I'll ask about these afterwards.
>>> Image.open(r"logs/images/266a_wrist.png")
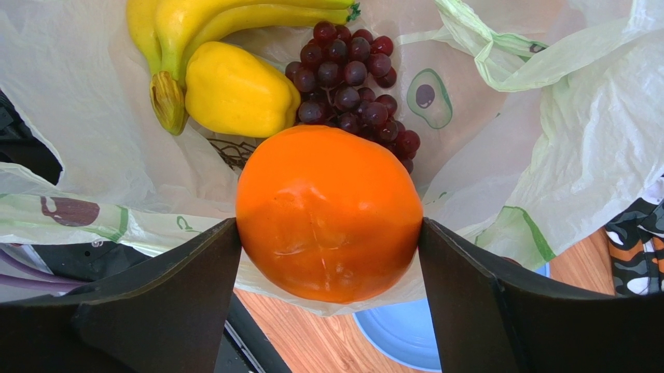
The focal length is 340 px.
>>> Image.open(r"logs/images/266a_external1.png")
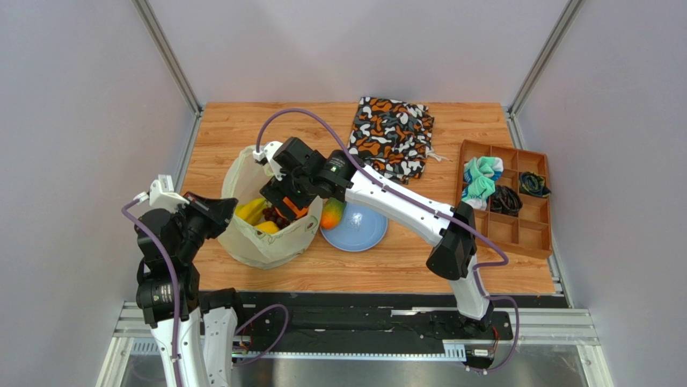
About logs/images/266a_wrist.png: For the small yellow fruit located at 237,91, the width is 3.5 inches.
